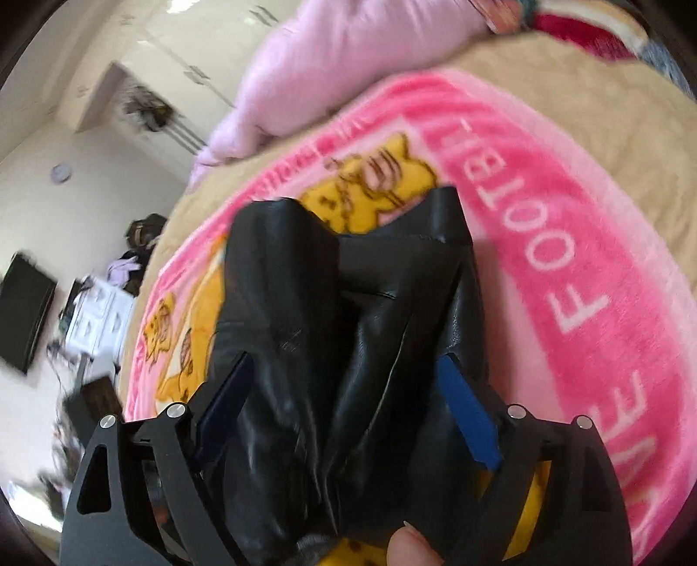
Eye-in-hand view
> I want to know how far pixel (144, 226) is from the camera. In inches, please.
about 74.5 inches
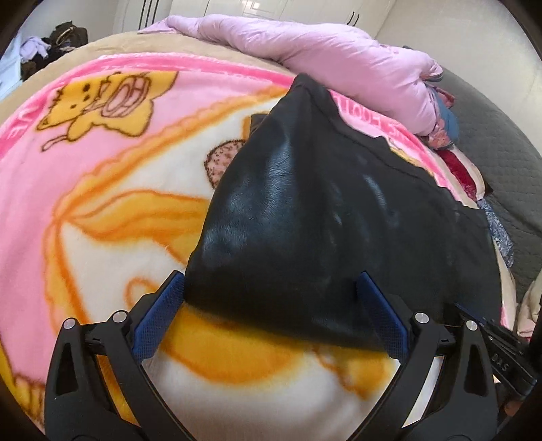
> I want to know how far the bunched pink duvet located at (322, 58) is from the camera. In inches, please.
about 20.7 inches
